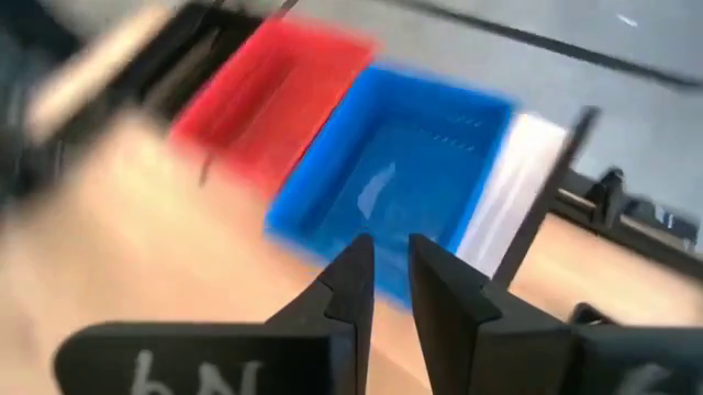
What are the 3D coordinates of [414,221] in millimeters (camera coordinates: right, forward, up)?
(49, 269, -19)

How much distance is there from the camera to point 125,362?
3.5 centimetres

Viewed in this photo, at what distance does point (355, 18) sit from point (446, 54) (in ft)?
1.68

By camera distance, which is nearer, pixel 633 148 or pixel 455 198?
pixel 455 198

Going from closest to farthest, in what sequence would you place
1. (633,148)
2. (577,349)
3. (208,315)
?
(577,349) < (208,315) < (633,148)

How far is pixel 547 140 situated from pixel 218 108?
28.3 cm

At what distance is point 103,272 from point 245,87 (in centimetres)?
34.1

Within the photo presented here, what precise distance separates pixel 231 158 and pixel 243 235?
18.6 cm

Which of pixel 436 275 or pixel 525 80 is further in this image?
pixel 525 80

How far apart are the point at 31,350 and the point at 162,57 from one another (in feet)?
1.28

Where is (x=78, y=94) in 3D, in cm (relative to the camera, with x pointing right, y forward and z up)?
(-48.1, 62.7, 18.0)

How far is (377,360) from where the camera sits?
0.36 metres

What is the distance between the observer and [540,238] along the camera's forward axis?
0.41m

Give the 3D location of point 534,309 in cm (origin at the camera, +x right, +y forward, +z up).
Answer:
(3.3, 6.4, -2.1)

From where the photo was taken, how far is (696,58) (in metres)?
1.31

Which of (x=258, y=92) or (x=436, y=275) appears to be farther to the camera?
(x=258, y=92)

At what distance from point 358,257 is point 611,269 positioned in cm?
41.0

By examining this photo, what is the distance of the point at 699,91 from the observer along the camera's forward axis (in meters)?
1.26

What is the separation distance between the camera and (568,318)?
36.6 centimetres

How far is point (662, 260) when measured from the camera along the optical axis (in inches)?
14.64

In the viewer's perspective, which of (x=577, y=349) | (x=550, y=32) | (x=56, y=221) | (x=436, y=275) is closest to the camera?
(x=577, y=349)

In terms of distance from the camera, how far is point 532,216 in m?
0.25

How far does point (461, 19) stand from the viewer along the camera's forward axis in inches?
64.25
